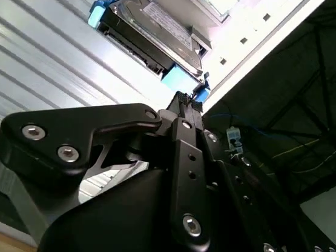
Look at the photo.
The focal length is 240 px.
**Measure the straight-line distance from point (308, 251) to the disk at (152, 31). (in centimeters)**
18.3 centimeters

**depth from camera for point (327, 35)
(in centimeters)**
108.5 centimeters

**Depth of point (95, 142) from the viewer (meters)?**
0.089 meters

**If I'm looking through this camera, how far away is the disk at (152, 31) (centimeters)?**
20.2 centimeters

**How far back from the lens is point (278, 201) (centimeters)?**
10.0 centimeters

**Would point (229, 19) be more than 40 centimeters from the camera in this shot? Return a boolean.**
False

